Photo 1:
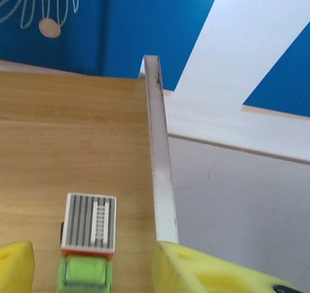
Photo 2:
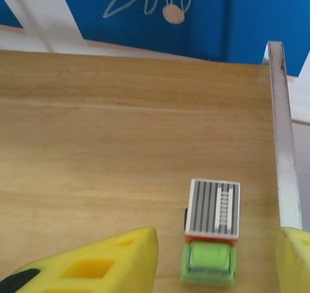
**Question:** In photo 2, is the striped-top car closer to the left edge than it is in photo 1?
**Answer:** No

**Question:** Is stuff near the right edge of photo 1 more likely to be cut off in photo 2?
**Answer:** Yes

